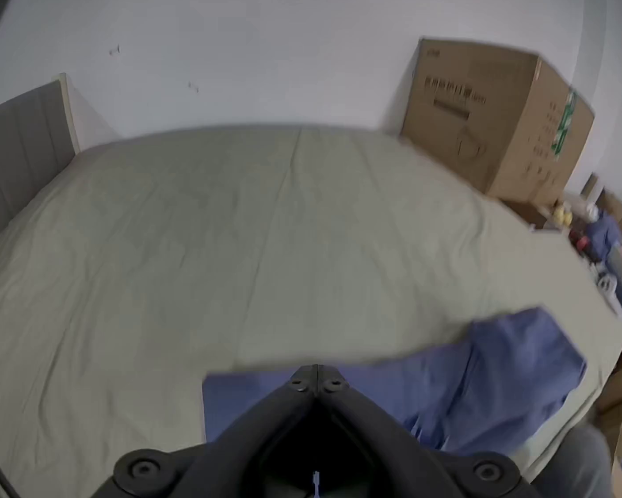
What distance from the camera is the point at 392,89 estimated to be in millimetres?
934

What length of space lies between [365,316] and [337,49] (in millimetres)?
1005

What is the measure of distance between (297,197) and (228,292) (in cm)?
26.2

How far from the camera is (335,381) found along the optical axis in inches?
3.50

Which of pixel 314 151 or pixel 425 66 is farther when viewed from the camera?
pixel 425 66

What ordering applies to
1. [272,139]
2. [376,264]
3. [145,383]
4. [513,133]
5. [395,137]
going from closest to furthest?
1. [145,383]
2. [376,264]
3. [513,133]
4. [272,139]
5. [395,137]

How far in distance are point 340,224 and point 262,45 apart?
0.81 m

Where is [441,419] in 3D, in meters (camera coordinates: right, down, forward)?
(0.133, 0.173, 0.193)

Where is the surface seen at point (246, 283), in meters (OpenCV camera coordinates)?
(-0.085, 0.044, 0.319)

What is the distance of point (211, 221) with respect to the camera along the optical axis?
412 mm

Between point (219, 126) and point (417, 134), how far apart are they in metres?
0.84

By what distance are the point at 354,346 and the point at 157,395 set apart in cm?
22.1

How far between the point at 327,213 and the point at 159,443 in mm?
425

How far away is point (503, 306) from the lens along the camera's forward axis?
32.2 centimetres

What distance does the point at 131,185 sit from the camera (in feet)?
1.67

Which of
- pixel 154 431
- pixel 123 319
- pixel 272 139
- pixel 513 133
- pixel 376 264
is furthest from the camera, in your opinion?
pixel 272 139

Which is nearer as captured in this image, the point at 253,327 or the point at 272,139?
the point at 253,327

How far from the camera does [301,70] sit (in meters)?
0.83

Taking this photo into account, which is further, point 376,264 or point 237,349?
point 376,264

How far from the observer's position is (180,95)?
2.575 feet

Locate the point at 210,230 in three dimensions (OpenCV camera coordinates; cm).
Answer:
(-16.7, -3.2, 39.5)

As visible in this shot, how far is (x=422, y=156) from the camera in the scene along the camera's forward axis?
2.774 ft

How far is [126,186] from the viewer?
1.658 ft
